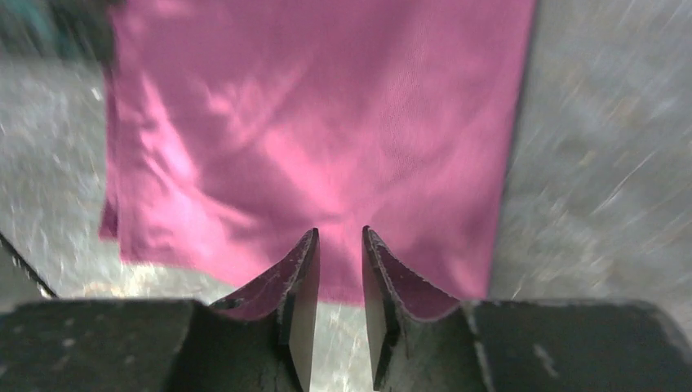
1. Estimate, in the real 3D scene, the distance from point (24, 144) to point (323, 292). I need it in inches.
10.4 inches.
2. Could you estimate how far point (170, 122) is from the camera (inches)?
8.7 inches.
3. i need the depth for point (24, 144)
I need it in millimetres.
272 millimetres.
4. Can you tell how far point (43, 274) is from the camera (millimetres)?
282 millimetres.
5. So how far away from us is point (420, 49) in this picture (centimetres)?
16.7 centimetres.
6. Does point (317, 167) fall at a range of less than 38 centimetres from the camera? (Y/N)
Y.
